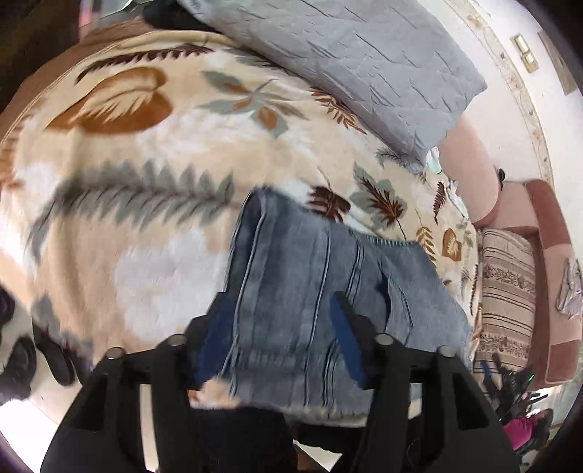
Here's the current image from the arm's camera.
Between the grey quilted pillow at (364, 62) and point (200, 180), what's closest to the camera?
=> point (200, 180)
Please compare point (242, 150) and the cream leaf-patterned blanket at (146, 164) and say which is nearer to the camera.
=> cream leaf-patterned blanket at (146, 164)
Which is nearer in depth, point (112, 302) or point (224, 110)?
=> point (112, 302)
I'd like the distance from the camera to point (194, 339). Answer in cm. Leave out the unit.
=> 7.4
